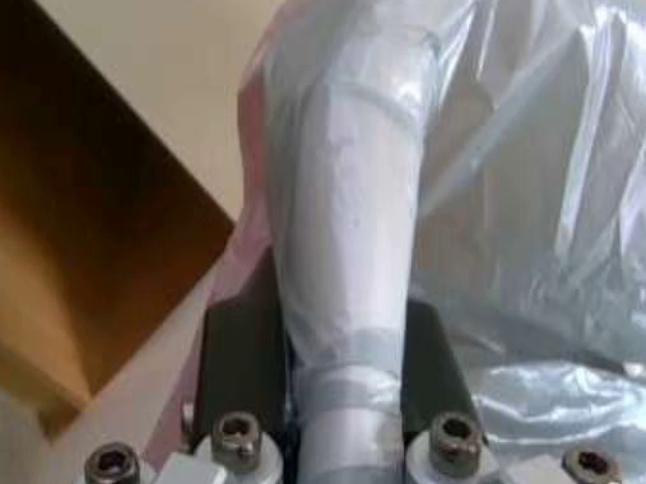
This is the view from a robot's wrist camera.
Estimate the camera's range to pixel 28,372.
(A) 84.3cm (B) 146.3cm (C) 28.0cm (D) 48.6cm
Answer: (D) 48.6cm
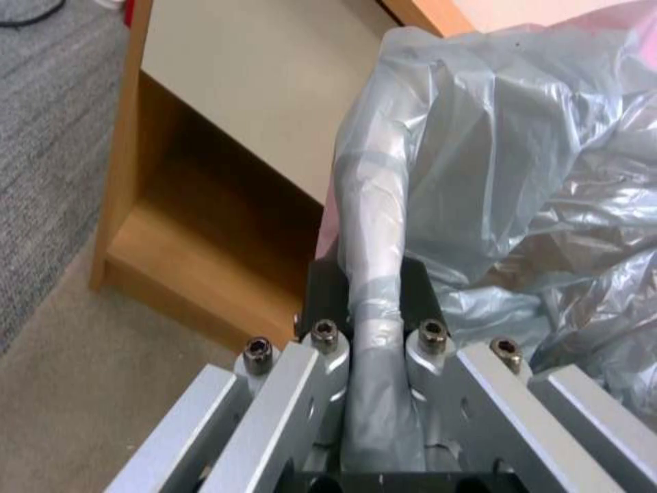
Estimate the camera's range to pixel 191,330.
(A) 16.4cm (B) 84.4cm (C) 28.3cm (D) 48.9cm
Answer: (D) 48.9cm
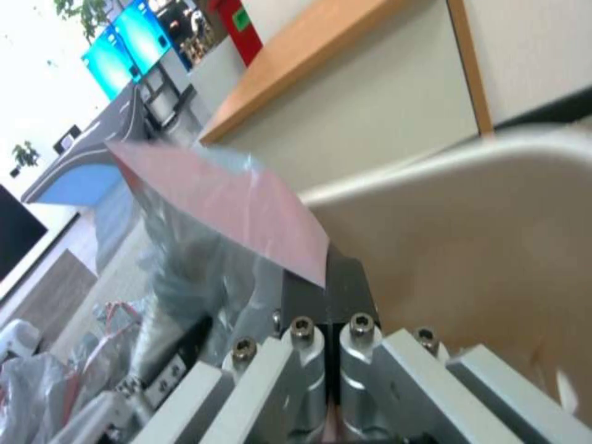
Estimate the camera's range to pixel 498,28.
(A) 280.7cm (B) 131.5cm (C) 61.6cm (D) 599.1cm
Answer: (C) 61.6cm
